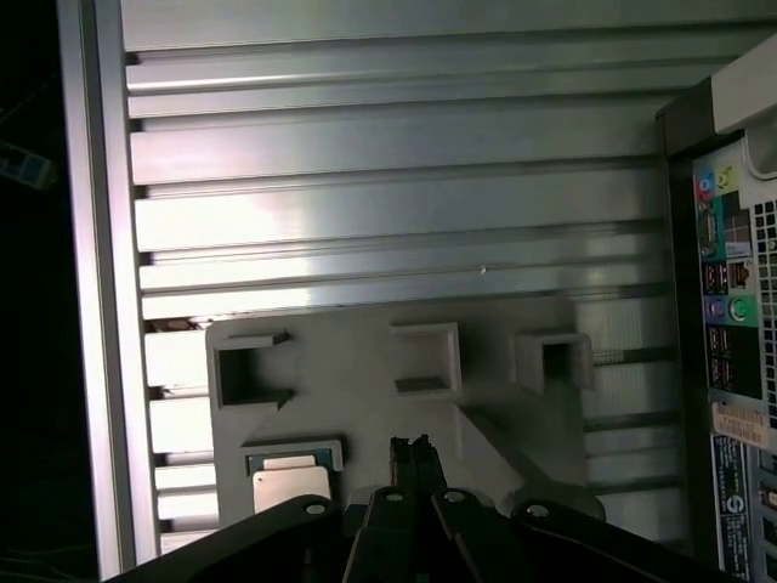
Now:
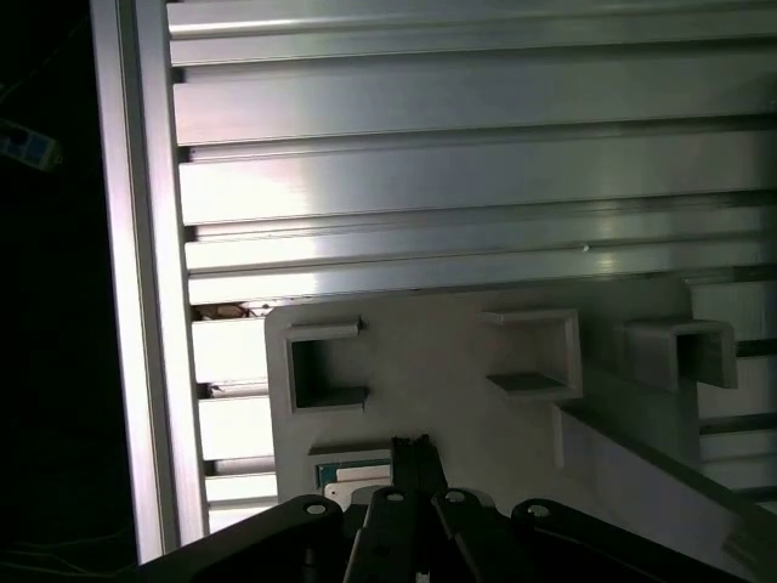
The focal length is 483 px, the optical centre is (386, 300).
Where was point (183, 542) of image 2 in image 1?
[137, 527]
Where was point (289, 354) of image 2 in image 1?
[216, 360]
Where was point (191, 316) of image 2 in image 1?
[144, 329]
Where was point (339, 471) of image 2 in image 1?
[266, 461]
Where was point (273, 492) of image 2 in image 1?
[212, 481]
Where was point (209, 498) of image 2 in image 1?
[158, 486]
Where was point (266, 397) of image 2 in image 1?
[207, 399]
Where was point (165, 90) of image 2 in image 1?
[124, 138]
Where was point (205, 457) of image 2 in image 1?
[155, 450]
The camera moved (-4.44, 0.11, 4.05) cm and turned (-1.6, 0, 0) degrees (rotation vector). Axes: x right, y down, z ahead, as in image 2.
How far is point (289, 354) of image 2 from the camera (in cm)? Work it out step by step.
Same point in image 1: (216, 360)
Lens distortion: small
Without the rotation = (216, 360) rotated by (1.6, 0, 0) degrees = (217, 346)
Disparity in x = 217 - 289 = -72 px
Pixels from centre = 217 - 386 = -169 px
Depth = (focal length * move right - pixels from centre * move ahead) / disparity = (483 * (-4.44) - (-169) * 4.05) / (-72) = (-2144.52 - (-684.45)) / (-72) = -1460.07 / (-72) = 20.3 cm
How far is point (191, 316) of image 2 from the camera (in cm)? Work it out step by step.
Same point in image 1: (144, 329)
Lens distortion: small
Without the rotation = (144, 329) rotated by (1.6, 0, 0) degrees = (144, 315)
Disparity in x = 144 - 191 = -47 px
Pixels from centre = 144 - 386 = -242 px
Depth = (focal length * move right - pixels from centre * move ahead) / disparity = (483 * (-4.44) - (-242) * 4.05) / (-47) = (-2144.52 - (-980.1)) / (-47) = -1164.42 / (-47) = 24.8 cm
